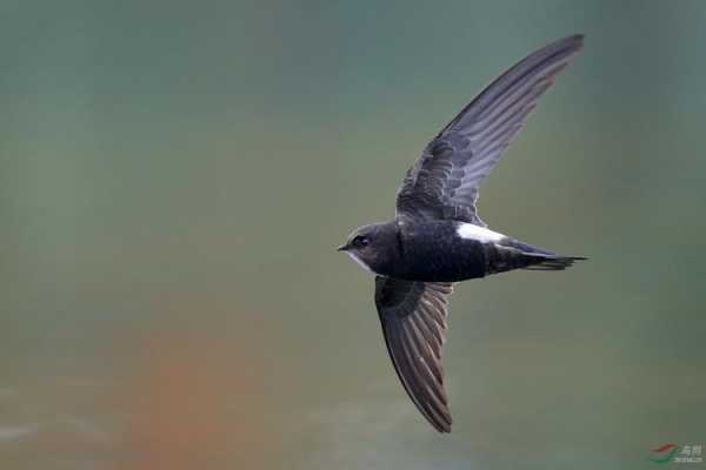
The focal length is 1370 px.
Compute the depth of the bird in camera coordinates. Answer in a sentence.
The camera sees the bird at a depth of 0.819 m.

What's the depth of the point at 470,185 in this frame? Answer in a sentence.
The distance between the lens and the point at 470,185 is 0.851 m.

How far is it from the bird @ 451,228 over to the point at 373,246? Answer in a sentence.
Measured in 3D, the distance from the bird @ 451,228 to the point at 373,246 is 0.055 m.

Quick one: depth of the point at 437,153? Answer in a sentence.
Seen from the camera, the point at 437,153 lies at a depth of 0.846 m.

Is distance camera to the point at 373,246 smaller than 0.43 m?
No

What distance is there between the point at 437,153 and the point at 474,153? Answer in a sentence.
The estimated distance from the point at 474,153 to the point at 437,153 is 0.024 m.

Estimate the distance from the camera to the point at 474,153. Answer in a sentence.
The camera's distance to the point at 474,153 comes out to 0.850 m.

